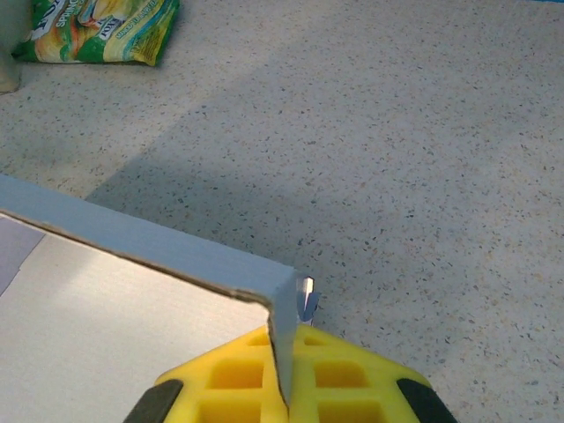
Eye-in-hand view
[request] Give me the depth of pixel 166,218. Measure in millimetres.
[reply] 259 millimetres
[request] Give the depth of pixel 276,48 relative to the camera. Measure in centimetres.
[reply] 37.2 centimetres
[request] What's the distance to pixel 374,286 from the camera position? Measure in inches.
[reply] 9.1 inches
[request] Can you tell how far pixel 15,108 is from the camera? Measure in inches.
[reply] 12.6 inches
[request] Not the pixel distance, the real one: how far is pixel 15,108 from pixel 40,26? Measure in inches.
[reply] 3.9 inches
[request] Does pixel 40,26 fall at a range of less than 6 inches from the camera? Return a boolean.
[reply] False
